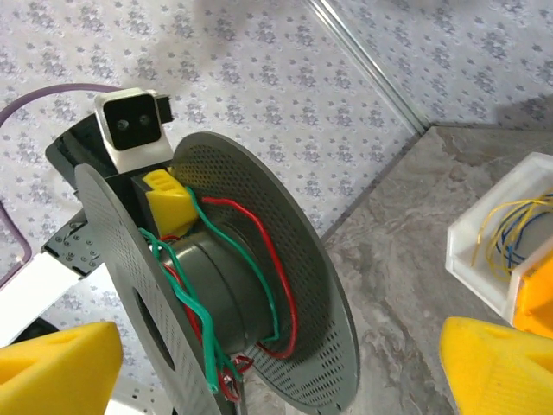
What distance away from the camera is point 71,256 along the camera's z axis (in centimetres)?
37.0

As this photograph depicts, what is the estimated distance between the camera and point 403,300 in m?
0.533

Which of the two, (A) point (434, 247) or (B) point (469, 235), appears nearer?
(B) point (469, 235)

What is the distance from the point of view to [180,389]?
198mm

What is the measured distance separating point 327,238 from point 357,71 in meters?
0.407

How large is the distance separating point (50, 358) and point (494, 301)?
0.438 metres

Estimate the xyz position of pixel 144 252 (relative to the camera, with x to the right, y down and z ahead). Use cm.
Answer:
(-5.5, 1.9, 13.9)

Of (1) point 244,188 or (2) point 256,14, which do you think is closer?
(1) point 244,188

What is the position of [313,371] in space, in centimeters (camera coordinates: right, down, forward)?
(2.0, 9.0, 18.5)

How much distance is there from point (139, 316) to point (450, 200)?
0.553 meters

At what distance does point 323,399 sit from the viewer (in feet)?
0.613

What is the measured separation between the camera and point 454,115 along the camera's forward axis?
2.358 feet

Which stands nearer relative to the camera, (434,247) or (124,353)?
(434,247)

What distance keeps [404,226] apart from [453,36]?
1.084ft

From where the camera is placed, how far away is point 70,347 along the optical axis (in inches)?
2.95

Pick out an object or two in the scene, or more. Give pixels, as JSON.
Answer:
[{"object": "green cable", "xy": [192, 304]}]

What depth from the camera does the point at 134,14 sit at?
0.669 meters

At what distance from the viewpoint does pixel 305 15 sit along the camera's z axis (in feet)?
2.411
